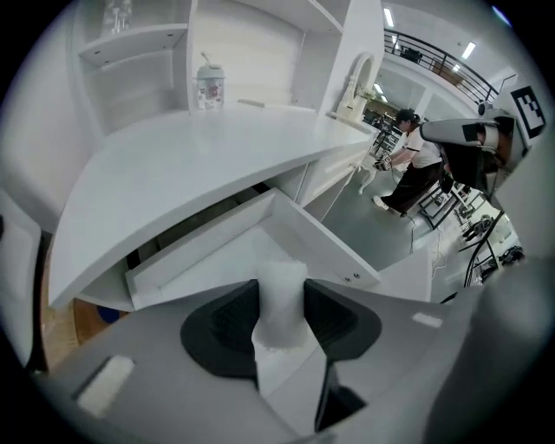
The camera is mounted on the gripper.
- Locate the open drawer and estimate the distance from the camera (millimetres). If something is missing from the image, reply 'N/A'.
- <251, 247>, 283 mm
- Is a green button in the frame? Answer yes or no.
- No
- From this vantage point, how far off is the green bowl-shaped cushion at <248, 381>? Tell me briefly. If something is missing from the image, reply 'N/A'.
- N/A
